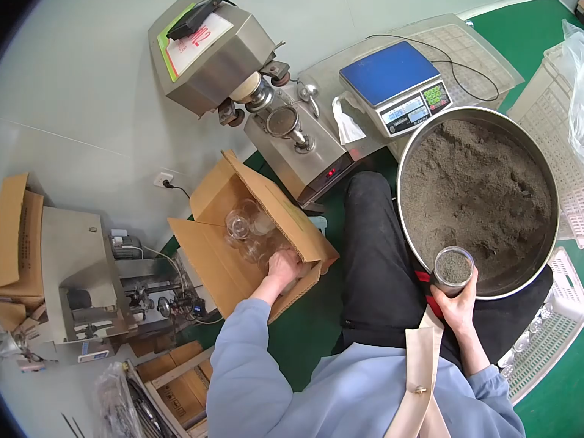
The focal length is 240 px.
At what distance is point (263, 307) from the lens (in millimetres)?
495

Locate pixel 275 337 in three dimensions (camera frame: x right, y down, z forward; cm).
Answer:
(-11.2, 70.2, 126.6)

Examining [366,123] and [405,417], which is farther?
[366,123]

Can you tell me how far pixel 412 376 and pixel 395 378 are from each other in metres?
0.028

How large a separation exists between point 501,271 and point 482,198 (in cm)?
25.1

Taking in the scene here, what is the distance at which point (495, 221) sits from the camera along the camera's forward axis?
1.747 feet

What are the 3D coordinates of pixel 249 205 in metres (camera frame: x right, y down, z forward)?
(-0.164, -0.051, 0.899)

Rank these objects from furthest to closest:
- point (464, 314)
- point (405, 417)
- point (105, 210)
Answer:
point (105, 210), point (464, 314), point (405, 417)

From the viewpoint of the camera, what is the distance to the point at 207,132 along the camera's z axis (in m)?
1.045

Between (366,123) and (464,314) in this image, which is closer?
(464,314)

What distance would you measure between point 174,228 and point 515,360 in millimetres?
1505

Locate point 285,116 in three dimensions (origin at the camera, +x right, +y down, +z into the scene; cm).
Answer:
(-2.2, -28.2, 60.5)

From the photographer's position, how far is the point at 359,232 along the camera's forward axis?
0.487 meters

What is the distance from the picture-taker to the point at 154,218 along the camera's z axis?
1.237m

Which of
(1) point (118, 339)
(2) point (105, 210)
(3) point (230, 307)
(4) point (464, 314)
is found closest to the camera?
(4) point (464, 314)

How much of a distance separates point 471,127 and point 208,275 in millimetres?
899

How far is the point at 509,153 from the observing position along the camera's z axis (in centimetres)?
45.7

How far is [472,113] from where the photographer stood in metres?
0.497

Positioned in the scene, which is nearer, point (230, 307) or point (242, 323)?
point (242, 323)

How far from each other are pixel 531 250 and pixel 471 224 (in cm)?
23.6

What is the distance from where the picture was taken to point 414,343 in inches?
13.52

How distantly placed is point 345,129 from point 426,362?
0.669m

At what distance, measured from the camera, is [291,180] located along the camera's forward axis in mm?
807
